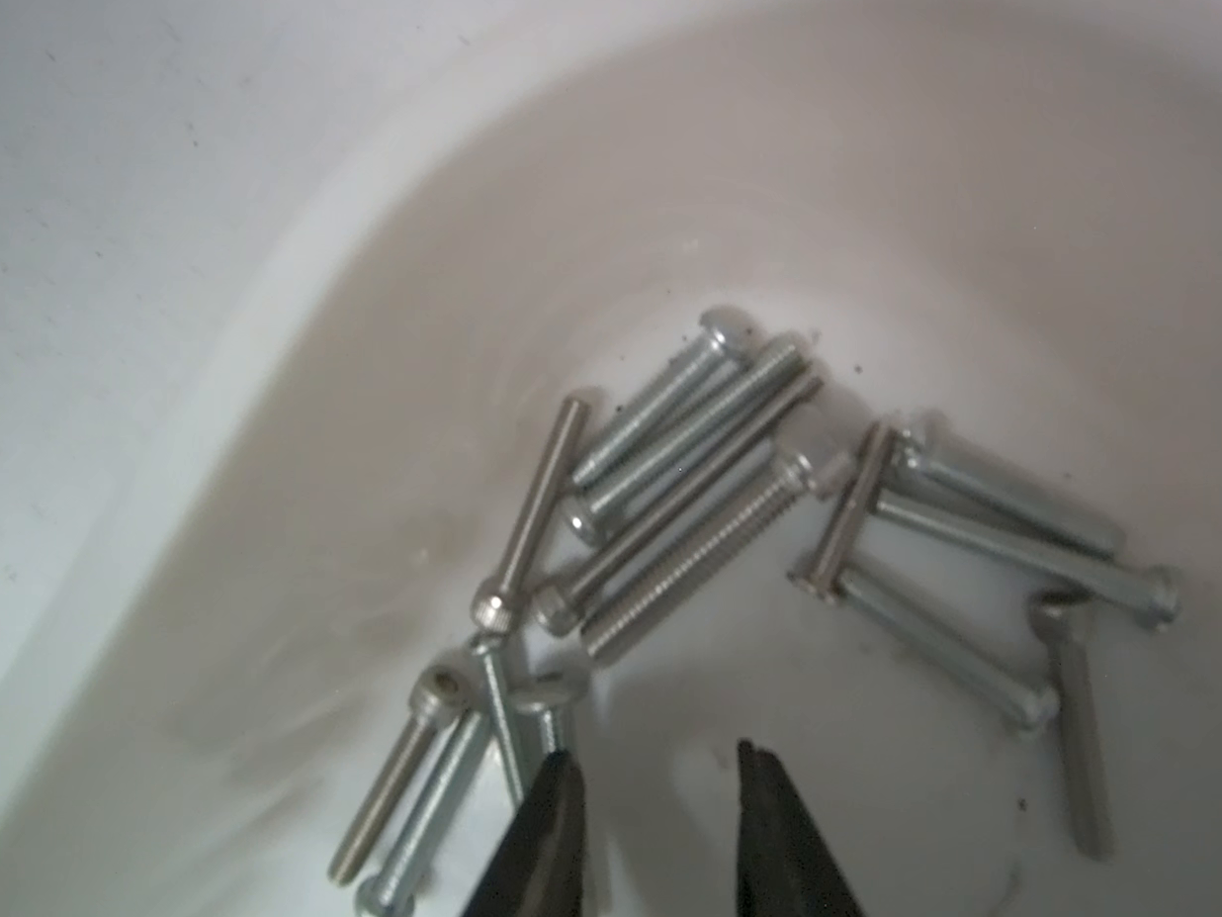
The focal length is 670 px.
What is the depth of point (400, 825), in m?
0.11
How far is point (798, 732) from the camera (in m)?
0.10
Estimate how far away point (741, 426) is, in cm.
10.5
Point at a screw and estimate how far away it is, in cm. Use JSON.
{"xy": [810, 464], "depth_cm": 10.4}
